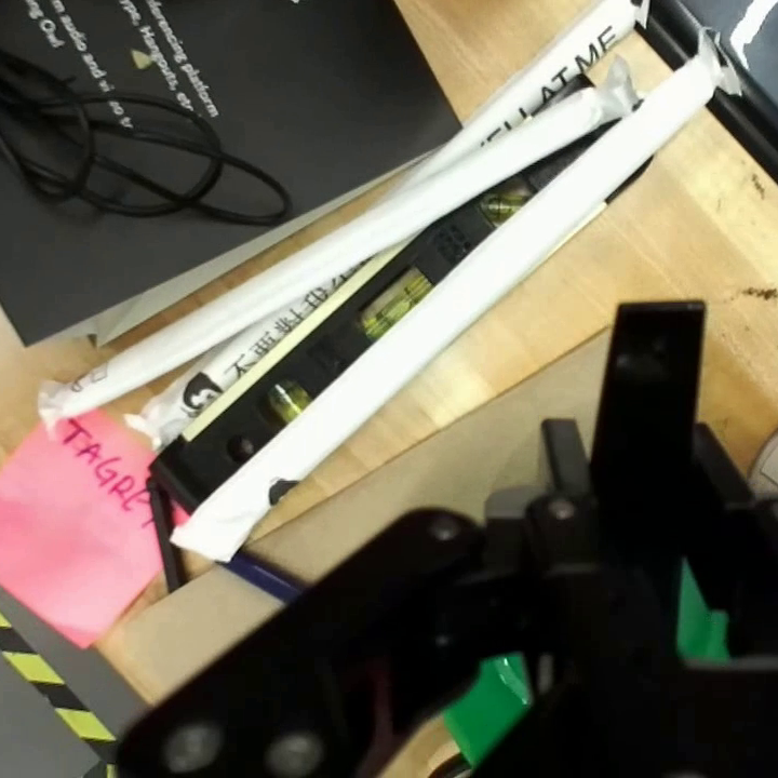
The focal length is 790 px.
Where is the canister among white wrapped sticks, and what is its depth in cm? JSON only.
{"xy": [465, 298], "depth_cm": 27.5}
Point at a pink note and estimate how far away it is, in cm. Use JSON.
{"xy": [61, 530], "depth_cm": 31.5}
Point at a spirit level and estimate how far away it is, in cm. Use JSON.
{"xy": [397, 305], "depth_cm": 28.9}
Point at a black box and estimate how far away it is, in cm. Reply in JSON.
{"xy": [282, 108], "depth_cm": 28.3}
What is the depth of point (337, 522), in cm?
31.9
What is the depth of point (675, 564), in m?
0.15
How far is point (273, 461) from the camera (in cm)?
28.7
